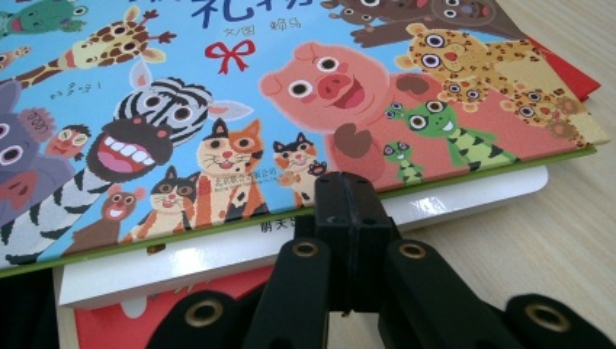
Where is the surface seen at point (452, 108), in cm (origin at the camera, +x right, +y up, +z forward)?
(5.7, 2.6, 12.4)

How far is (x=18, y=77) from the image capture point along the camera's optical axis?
14.6cm

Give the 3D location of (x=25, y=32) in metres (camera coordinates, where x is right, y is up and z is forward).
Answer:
(-0.147, 0.074, 0.164)

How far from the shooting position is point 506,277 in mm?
120

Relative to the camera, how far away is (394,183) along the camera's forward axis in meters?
0.109

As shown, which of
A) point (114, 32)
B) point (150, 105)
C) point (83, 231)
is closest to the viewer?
point (83, 231)

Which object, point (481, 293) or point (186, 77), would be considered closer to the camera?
point (481, 293)

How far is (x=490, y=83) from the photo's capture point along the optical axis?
0.424ft

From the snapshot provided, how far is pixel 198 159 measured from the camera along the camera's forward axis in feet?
0.385

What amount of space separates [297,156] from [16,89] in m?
0.135

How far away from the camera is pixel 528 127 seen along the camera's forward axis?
11.7 cm

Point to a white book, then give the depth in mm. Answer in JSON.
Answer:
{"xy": [452, 198], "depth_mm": 113}

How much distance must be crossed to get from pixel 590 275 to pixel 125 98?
0.199 meters

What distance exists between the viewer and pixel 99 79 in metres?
0.142

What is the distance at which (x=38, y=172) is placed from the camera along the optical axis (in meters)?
0.119

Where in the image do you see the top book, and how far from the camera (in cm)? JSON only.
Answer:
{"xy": [220, 109], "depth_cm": 12.9}

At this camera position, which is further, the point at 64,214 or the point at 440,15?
the point at 440,15

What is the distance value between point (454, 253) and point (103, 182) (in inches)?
5.37
